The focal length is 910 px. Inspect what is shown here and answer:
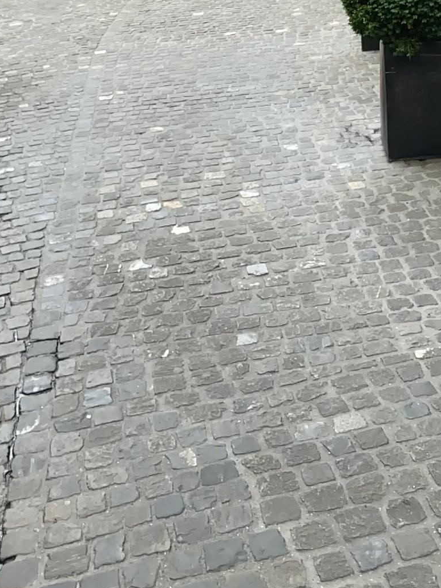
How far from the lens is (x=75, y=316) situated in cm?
343

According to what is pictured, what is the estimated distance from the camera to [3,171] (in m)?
4.95

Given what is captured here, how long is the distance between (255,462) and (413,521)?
0.49 metres

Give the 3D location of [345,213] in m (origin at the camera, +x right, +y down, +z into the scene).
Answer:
(0.54, -0.35, 3.94)

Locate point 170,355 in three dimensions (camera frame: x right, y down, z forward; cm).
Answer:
(-17, 20, 310)

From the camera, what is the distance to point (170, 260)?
12.3 feet

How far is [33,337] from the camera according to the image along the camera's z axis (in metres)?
3.32

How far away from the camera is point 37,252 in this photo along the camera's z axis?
399 cm

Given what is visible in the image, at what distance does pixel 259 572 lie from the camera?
7.06ft

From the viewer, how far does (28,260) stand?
392 cm

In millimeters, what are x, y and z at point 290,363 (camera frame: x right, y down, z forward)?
(223, 222, 2942)

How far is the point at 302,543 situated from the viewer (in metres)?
2.21

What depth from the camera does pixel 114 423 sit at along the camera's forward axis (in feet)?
9.11
